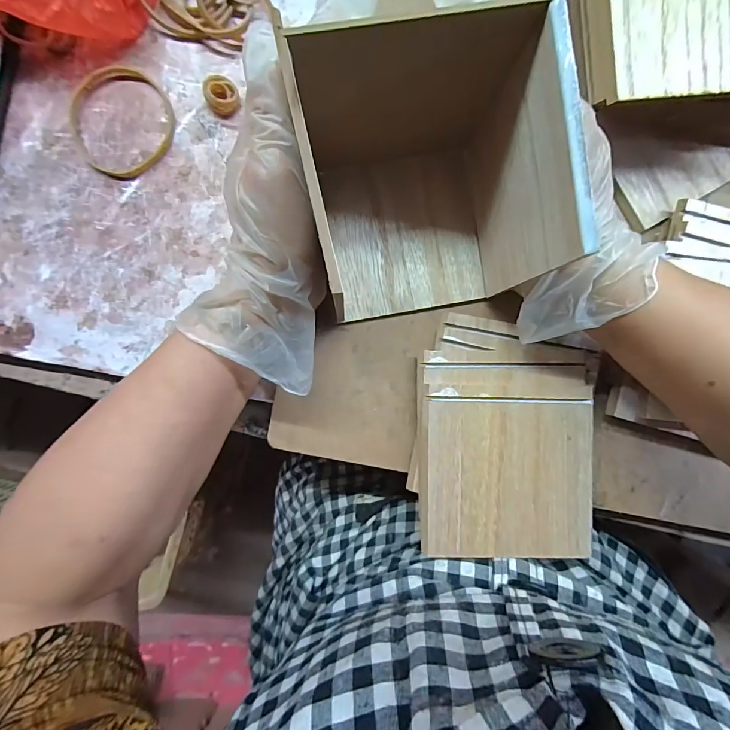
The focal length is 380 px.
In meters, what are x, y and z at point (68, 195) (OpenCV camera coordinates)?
(-0.196, -0.113, 0.242)

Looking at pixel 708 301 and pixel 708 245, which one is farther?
pixel 708 245

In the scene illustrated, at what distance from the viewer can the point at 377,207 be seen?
24.5cm

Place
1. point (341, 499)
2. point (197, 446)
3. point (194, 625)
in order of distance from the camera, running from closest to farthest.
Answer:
point (197, 446) < point (341, 499) < point (194, 625)

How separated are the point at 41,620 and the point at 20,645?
0.42 inches

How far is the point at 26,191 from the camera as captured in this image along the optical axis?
0.798ft

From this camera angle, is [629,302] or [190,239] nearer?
[629,302]

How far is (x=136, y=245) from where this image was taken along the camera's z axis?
0.797 feet

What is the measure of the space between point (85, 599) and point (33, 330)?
0.18 m

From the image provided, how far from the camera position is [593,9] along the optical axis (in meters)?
0.20

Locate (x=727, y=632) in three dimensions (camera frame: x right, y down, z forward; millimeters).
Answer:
(671, 494, 733)

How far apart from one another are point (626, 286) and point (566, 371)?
0.246ft

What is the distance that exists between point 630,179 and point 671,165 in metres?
0.03

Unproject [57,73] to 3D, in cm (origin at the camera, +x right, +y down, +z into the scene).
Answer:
(-20.5, -19.5, 24.3)

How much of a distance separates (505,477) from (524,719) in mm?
134

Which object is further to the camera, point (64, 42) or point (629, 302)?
point (64, 42)

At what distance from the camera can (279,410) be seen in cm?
25.2

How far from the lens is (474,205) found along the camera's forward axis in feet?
0.81

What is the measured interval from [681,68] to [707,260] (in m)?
0.11

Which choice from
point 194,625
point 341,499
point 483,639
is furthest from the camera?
point 194,625

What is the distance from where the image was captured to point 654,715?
11.7 cm

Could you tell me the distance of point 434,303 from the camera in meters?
0.25

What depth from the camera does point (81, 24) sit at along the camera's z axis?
0.706 ft
